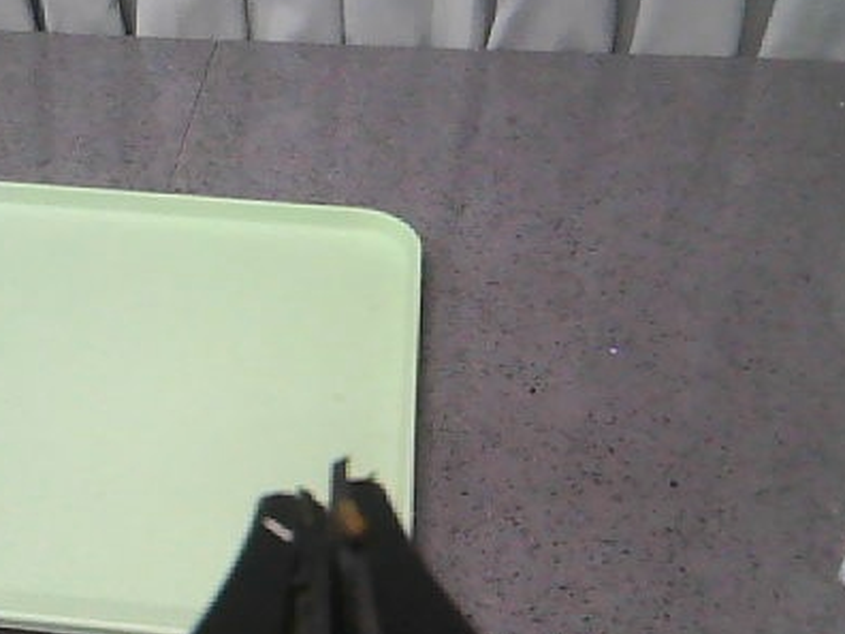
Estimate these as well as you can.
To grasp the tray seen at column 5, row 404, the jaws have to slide left.
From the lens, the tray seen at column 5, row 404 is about 44.1 cm away.
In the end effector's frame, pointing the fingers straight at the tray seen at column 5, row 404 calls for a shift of 13.1 cm to the left and 13.2 cm down.
